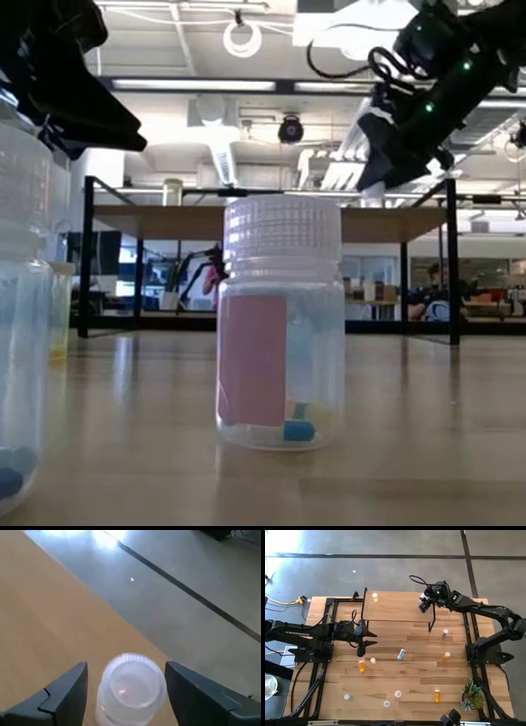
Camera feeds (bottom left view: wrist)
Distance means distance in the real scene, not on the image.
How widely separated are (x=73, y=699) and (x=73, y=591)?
15.4cm

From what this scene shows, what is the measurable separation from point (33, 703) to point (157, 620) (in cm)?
147.1

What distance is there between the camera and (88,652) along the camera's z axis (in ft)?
0.553

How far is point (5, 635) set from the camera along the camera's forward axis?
0.535ft

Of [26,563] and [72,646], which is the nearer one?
[72,646]

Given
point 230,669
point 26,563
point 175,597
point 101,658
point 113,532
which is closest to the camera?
point 101,658

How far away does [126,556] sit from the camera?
191.6 centimetres

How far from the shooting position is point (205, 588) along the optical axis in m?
1.818

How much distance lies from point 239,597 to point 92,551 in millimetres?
1339

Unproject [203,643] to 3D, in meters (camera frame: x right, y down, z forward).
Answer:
(0.496, 0.103, 1.452)

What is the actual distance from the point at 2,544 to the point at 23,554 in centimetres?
3.3

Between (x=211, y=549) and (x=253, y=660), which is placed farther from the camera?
(x=211, y=549)

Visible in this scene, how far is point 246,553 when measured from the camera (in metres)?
2.240

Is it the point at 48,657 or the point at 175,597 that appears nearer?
the point at 48,657

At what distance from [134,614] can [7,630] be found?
1354 millimetres

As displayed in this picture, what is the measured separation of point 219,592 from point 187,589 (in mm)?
267

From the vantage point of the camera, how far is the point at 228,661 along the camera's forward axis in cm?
139.0

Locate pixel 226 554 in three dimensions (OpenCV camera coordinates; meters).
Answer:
(0.958, -0.739, 2.180)

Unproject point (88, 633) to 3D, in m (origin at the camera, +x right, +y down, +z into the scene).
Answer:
(-0.037, 0.005, 0.180)

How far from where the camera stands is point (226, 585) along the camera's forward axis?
1882 mm

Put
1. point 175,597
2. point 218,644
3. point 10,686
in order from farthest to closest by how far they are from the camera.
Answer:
point 175,597
point 218,644
point 10,686

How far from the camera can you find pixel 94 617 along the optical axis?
0.630ft

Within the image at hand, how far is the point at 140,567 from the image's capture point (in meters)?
1.858
